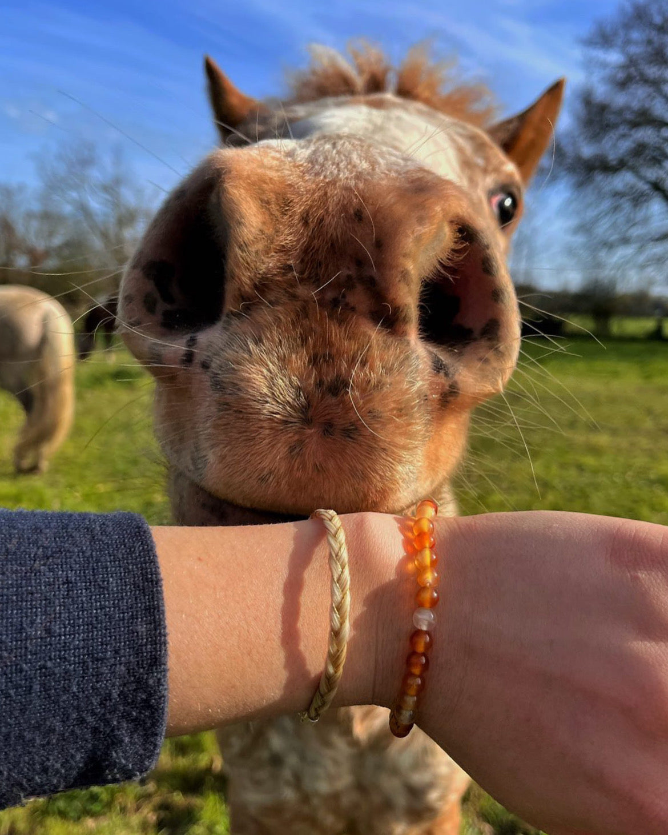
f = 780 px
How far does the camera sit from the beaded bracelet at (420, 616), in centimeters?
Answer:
Depth: 21.0 cm.
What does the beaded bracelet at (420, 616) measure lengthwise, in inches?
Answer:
Around 2.6 in, longest side.
